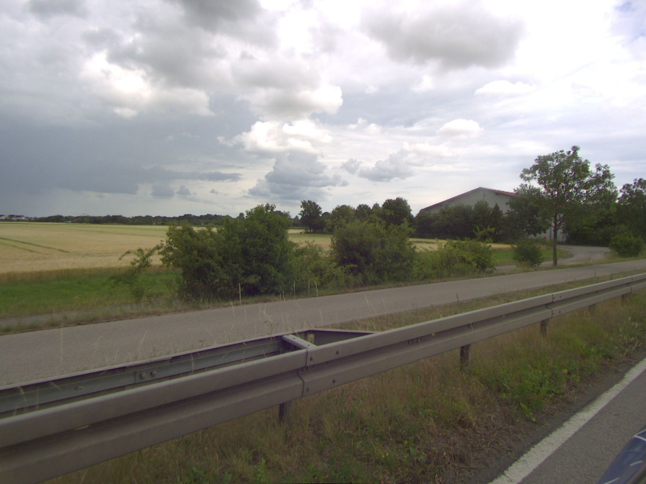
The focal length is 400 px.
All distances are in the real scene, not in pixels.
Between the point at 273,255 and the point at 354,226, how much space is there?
379 centimetres

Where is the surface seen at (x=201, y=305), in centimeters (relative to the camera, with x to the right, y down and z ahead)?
(-246, 123, 812)

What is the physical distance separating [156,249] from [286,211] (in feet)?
11.6

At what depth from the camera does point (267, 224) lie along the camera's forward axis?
10981 millimetres

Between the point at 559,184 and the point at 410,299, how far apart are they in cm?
1703

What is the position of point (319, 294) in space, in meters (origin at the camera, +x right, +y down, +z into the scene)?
(-0.09, 1.32, 10.40)

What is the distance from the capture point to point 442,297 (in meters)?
9.83

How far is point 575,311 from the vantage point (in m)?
6.69

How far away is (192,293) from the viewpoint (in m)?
9.94

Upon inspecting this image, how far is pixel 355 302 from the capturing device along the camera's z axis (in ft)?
29.4

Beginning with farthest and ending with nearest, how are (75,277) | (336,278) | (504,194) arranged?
(504,194) > (75,277) > (336,278)

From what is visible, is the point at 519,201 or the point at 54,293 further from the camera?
the point at 519,201

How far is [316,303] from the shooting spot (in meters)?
8.76

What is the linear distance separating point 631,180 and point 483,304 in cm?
5321

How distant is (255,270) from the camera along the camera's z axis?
1009 cm

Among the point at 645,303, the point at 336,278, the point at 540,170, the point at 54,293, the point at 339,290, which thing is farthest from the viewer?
the point at 540,170

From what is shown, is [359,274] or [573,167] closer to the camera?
[359,274]

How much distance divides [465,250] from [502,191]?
6496cm

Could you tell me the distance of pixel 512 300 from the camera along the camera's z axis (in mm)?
9762

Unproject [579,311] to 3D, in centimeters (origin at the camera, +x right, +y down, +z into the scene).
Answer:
(414, 108, 646)

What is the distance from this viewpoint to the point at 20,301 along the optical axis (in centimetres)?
1292

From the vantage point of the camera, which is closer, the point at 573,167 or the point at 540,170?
the point at 573,167

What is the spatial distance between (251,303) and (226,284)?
183cm
